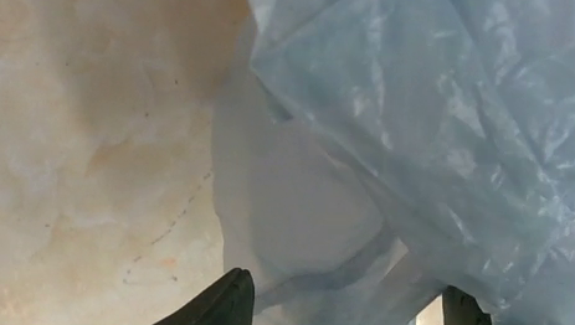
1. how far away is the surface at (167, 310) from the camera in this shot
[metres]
Approximately 0.240 m.
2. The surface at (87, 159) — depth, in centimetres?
Roughly 21.7 cm from the viewpoint.
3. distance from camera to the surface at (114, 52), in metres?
Maybe 0.219 m.
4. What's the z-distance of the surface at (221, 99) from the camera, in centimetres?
Looks like 24.4 cm.
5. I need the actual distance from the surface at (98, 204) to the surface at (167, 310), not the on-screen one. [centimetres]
roughly 5.7 cm
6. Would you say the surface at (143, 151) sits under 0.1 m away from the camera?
no
